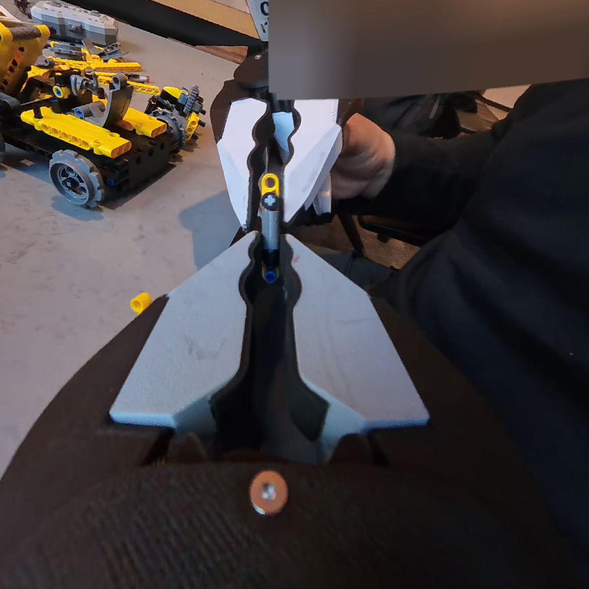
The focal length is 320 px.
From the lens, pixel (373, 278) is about 16.2 in away.
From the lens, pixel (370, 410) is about 2.7 in away.
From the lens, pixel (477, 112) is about 43.5 in away.
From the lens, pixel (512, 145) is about 8.3 in away.
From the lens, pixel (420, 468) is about 2.4 in away.
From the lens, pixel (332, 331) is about 3.4 in away.
